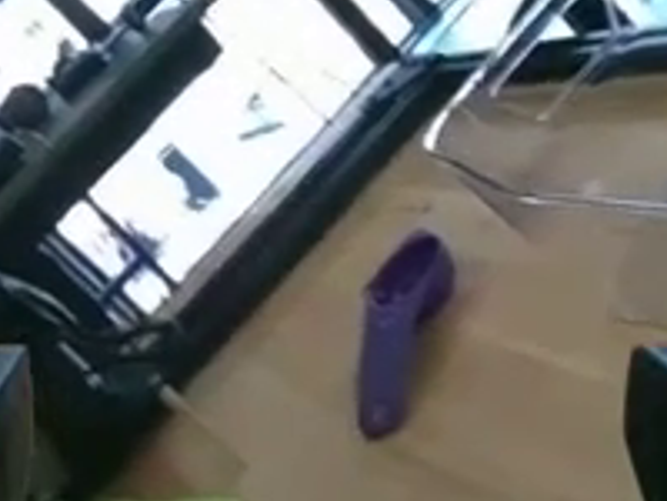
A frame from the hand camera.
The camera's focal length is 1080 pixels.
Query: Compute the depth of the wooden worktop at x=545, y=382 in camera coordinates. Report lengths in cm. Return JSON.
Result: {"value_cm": 47.3}
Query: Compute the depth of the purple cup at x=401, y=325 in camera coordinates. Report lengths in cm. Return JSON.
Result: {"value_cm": 56.1}
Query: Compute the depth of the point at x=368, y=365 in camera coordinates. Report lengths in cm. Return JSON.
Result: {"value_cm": 55.8}
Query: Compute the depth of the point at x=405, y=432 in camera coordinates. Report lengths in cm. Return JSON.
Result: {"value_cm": 52.1}
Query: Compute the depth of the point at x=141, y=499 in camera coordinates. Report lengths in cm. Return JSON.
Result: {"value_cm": 68.2}
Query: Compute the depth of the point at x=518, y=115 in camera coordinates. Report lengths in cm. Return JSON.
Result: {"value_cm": 70.3}
